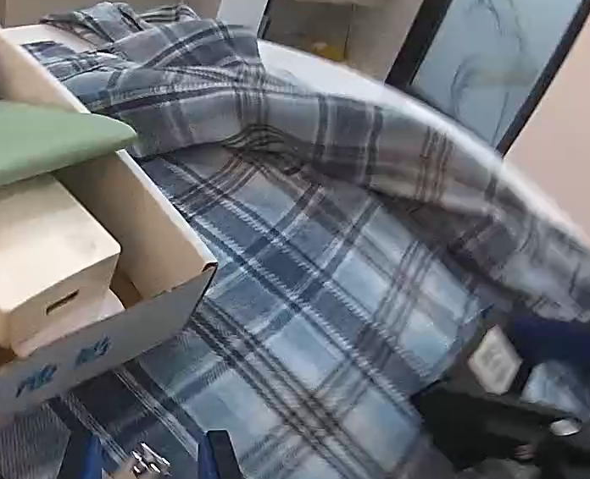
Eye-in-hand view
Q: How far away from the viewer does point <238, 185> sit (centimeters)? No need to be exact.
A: 26
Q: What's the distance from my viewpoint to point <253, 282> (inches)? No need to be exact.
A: 8
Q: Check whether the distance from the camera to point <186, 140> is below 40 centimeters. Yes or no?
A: yes
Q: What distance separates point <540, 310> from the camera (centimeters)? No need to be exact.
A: 28
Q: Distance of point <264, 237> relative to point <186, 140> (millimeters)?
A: 60
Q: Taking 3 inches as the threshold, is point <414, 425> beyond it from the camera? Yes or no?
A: yes
